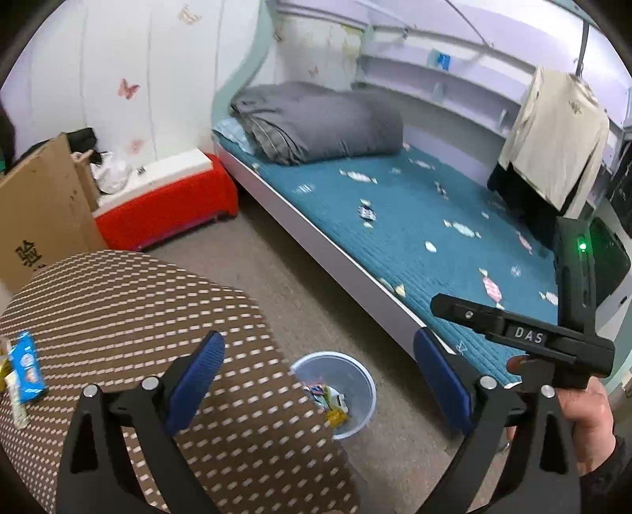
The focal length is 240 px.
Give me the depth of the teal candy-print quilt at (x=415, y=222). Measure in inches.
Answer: 32.7 inches
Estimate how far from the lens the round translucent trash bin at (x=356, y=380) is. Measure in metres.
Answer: 0.647 metres
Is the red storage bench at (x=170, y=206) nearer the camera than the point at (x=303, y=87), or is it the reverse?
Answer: The red storage bench at (x=170, y=206)
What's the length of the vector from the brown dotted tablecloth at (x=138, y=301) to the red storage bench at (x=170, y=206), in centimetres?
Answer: 108.0 centimetres
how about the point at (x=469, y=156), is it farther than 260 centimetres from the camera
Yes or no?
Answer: No
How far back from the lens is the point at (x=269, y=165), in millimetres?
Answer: 1009 millimetres
